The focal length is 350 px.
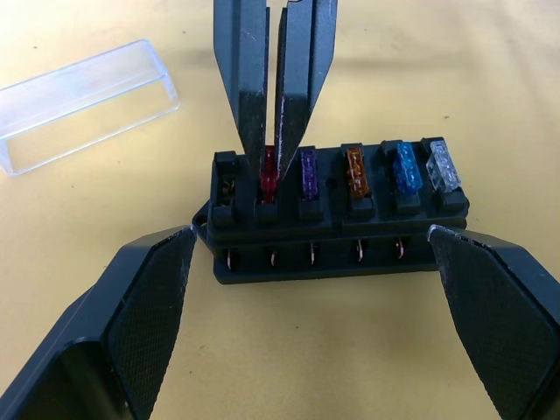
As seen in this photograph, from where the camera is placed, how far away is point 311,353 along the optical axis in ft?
0.391

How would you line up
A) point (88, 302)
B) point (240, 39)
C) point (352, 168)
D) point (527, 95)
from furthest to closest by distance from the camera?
1. point (527, 95)
2. point (352, 168)
3. point (240, 39)
4. point (88, 302)

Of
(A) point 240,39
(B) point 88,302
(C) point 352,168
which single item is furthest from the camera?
(C) point 352,168

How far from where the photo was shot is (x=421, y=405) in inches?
4.13

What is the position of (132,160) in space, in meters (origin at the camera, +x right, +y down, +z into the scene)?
(-0.073, -0.024, 0.170)

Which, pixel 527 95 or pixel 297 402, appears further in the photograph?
pixel 527 95

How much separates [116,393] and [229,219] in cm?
6.4

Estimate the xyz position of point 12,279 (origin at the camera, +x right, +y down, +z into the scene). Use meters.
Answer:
(-0.110, 0.029, 0.140)

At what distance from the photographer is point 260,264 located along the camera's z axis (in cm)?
13.0

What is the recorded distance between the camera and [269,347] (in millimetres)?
121

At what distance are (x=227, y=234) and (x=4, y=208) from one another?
120mm

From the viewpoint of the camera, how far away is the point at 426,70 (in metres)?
0.191

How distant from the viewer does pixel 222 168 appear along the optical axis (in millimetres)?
126

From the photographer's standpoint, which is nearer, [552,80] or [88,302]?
[88,302]

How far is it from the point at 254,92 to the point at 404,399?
0.342 ft

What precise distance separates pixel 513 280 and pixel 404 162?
0.063 metres

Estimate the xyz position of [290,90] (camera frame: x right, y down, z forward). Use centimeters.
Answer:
(0.3, -3.3, 9.7)

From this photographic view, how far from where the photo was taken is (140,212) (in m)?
0.154

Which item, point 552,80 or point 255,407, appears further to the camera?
point 552,80

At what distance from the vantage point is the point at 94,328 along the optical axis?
56mm

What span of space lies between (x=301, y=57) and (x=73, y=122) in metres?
0.149

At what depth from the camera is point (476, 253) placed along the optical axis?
78 millimetres

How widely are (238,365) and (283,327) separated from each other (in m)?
0.020
